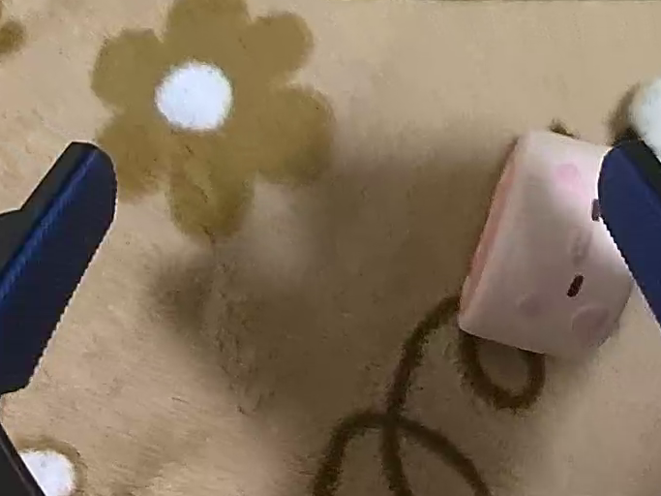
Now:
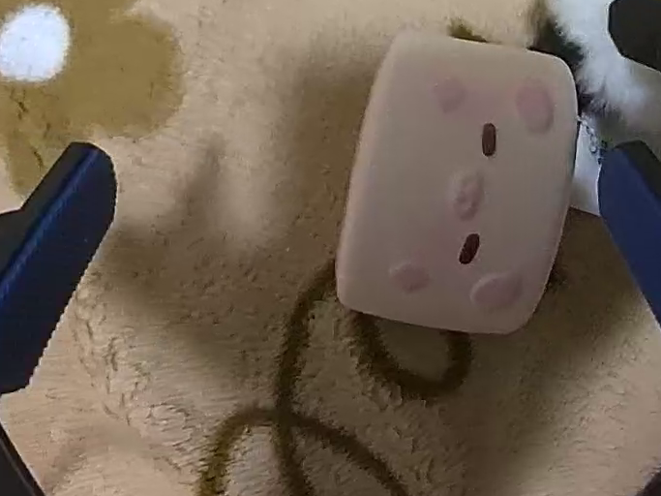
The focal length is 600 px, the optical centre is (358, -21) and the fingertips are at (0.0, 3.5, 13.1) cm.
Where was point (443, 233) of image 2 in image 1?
[559, 273]
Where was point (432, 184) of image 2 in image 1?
[556, 236]
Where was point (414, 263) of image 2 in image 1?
[535, 295]
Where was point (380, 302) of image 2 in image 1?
[499, 327]
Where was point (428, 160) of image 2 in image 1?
[553, 221]
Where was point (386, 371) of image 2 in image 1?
[483, 385]
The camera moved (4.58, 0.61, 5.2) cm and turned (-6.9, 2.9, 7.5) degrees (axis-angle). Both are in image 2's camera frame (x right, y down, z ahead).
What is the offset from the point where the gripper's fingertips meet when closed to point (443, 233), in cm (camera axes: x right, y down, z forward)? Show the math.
Match in image 1: (559, 273)
Lens distortion: too large to triangulate
Estimated depth ≈ 12.6 cm
Right of the camera ≈ 1.9 cm
Down from the camera ≈ 5.8 cm
Offset = (right, down, depth) - fingertips = (1.9, 5.8, 12.6) - (0.0, 3.5, 13.1) = (1.9, 2.3, -0.5) cm
Between the fingers? no
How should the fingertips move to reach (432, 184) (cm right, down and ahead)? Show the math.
Match in image 1: (556, 236)
Lens distortion: too large to triangulate
Estimated depth ≈ 12.9 cm
Right of the camera ≈ 1.7 cm
Down from the camera ≈ 4.6 cm
Offset = (right, down, depth) - fingertips = (1.7, 4.6, 12.9) - (0.0, 3.5, 13.1) = (1.7, 1.1, -0.2) cm
Between the fingers? maybe
